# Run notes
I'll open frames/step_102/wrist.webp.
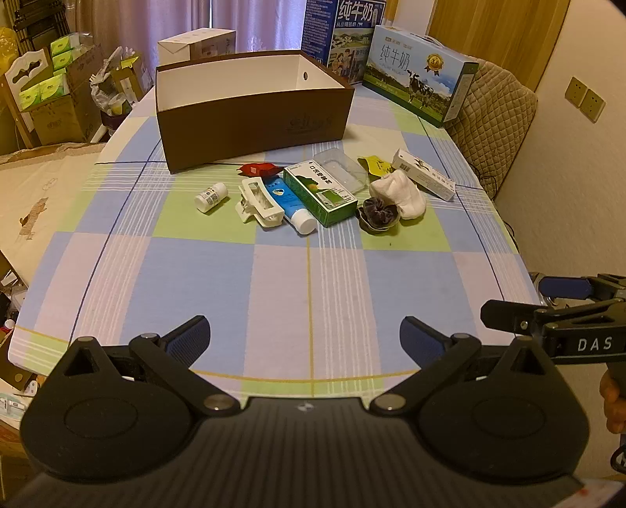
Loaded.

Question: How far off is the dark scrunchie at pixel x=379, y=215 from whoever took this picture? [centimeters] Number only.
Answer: 41.8

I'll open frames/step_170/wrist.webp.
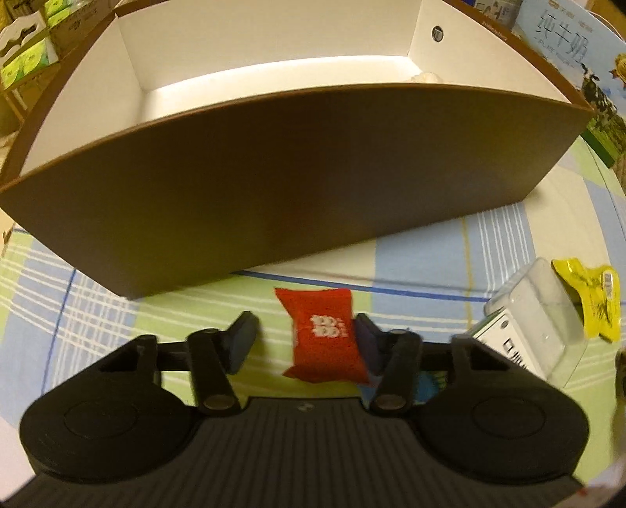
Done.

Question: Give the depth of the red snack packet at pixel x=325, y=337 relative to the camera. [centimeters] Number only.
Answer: 15.2

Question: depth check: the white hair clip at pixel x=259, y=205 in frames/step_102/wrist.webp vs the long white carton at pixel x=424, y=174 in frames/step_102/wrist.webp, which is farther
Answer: long white carton

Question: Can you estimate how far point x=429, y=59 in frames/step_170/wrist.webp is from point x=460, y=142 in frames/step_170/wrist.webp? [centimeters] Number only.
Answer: 25.2

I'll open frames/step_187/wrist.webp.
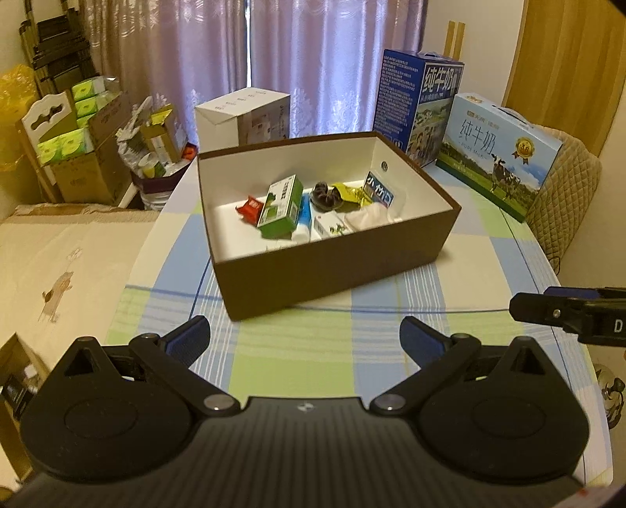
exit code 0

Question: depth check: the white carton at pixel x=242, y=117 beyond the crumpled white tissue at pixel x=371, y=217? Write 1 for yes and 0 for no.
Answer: 1

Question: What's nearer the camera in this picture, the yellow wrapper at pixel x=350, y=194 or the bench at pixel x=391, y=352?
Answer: bench

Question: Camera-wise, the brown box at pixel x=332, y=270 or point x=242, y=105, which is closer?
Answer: brown box at pixel x=332, y=270

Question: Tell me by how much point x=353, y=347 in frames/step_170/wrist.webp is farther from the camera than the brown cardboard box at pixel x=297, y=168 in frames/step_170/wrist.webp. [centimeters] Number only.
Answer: 3.8

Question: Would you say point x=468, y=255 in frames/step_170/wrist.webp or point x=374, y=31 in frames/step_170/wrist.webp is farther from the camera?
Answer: point x=374, y=31 in frames/step_170/wrist.webp

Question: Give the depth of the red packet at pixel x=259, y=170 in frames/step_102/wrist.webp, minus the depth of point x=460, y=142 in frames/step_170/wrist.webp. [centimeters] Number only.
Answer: 34.0

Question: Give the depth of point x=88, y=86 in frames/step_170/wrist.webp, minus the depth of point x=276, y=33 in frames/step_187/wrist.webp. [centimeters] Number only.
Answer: -103.7

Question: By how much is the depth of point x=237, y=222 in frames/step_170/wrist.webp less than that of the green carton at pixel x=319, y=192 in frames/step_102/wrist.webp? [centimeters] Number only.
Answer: 30.3

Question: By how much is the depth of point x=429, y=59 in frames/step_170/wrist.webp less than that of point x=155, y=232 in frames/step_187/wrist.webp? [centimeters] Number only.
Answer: 21.2

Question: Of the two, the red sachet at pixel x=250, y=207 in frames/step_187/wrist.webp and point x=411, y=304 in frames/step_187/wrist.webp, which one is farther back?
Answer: red sachet at pixel x=250, y=207 in frames/step_187/wrist.webp

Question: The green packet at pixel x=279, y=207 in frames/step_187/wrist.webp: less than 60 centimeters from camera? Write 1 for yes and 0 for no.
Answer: 1

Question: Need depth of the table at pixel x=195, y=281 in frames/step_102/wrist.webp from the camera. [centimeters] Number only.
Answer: 35.5

